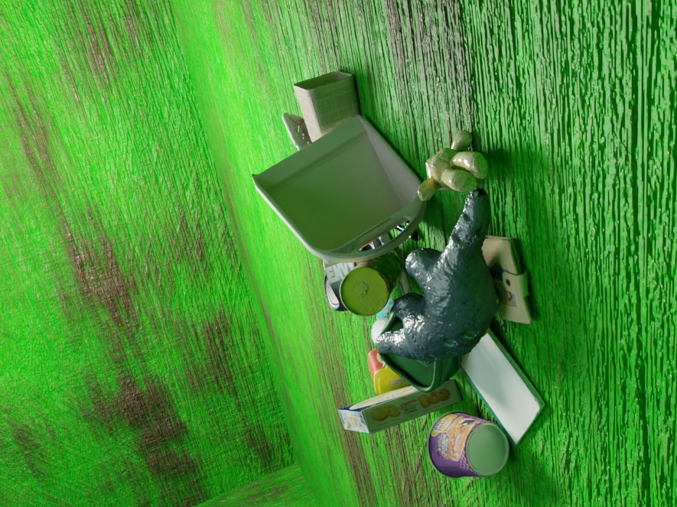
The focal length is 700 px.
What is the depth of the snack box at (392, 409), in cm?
127.4
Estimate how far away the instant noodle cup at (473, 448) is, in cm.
111.5
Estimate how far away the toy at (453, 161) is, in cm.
88.5
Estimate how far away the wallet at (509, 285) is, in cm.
90.5
